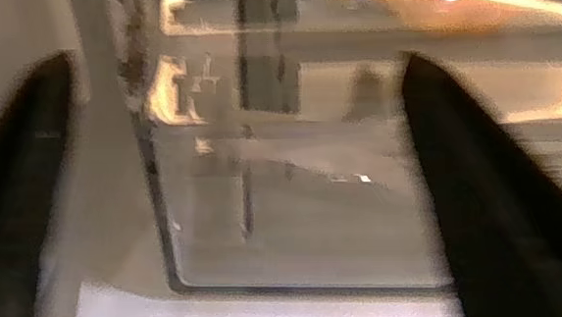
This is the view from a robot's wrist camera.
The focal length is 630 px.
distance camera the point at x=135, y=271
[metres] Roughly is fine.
About 0.21 metres.
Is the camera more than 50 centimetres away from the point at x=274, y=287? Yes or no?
No.
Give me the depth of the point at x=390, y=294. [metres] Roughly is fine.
About 0.22 metres.
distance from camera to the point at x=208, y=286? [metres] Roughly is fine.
About 0.21 metres.
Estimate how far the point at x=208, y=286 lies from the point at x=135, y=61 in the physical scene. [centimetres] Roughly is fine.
About 9 centimetres.
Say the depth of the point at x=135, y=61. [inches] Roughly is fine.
About 6 inches.
